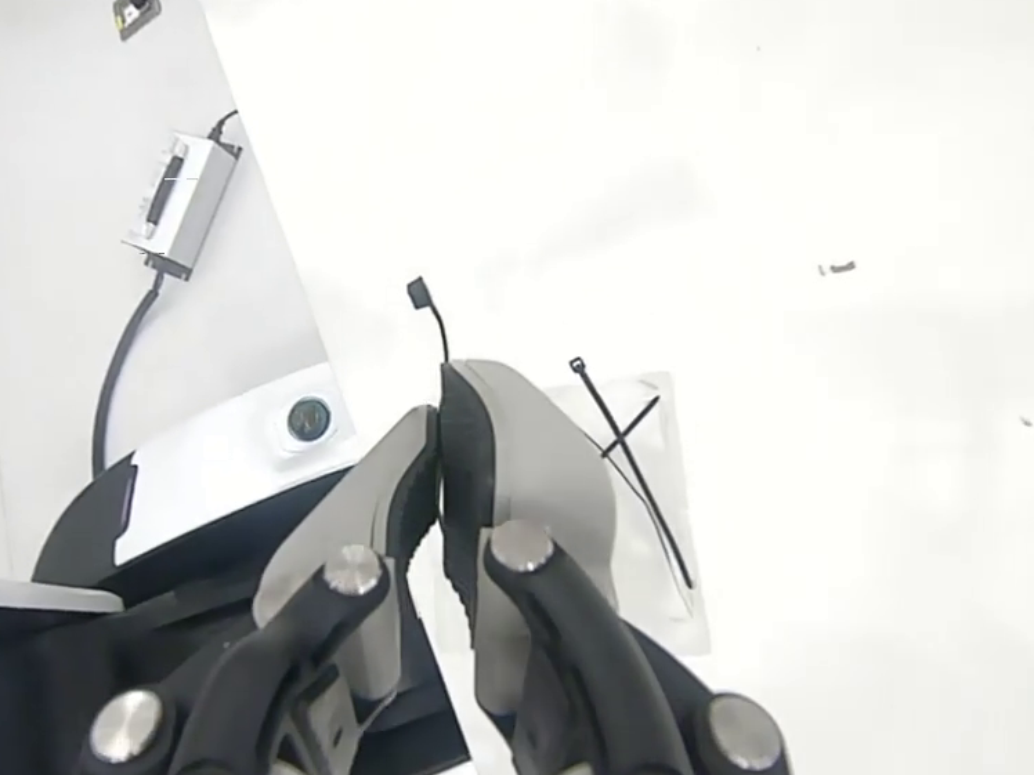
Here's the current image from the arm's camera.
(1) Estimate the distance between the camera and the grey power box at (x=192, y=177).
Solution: ~47.0 inches
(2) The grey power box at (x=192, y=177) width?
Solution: ~5.5 inches
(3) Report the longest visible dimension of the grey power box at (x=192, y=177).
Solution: ~10.6 inches
